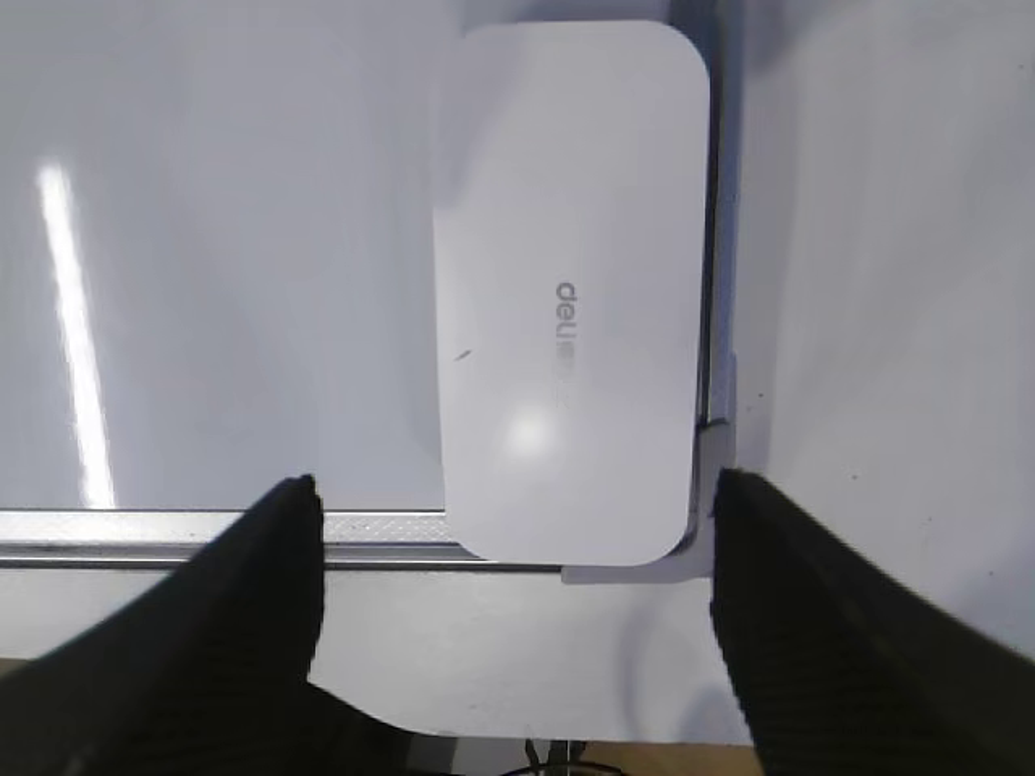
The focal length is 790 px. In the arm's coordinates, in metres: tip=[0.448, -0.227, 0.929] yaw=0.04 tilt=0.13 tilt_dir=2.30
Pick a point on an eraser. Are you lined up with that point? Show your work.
Eraser: pixel (570, 291)
Where the gripper would land: (532, 370)
Gap right in the picture: about 0.009 m
Gap up in the picture: about 0.020 m
Picture right, in the arm's axes = (cos(yaw), sin(yaw)) = (cos(0.04), sin(0.04)) = (0.999, 0.040)
Picture up, in the arm's axes = (-sin(yaw), cos(yaw)) = (-0.040, 0.999)
Move = gap right * picture right + gap up * picture up = 0.009 * (0.999, 0.040) + 0.020 * (-0.040, 0.999) = (0.008, 0.020) m
Target = tip + move = (0.448, -0.227) + (0.008, 0.020) = (0.456, -0.207) m
Length of the move = sqrt(0.008^2 + 0.020^2) = 0.022 m
Lined up (within 0.02 m)? 0.022 >= 0.02, so no
